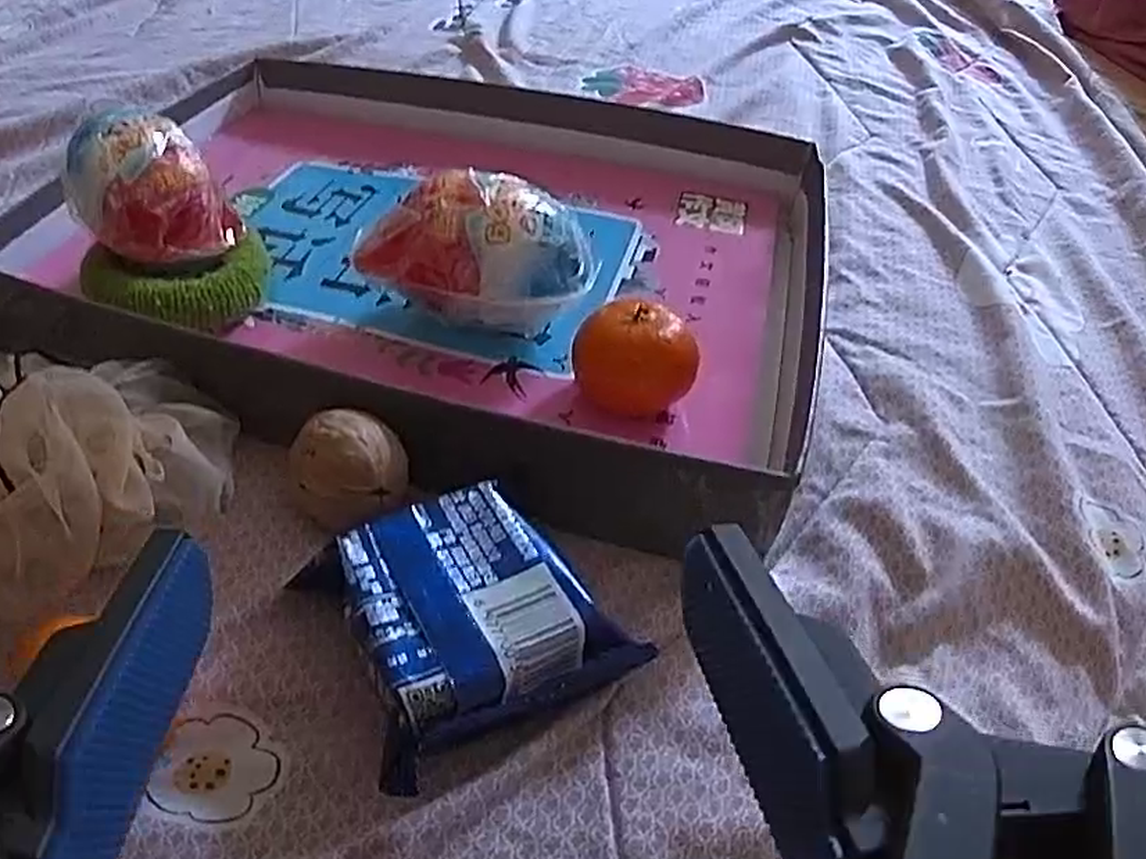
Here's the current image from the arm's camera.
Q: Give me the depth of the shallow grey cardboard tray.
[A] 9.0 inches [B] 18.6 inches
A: A
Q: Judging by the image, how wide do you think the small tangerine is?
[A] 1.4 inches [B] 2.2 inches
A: A
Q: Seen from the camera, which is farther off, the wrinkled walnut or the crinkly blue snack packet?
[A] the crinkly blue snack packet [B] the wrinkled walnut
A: B
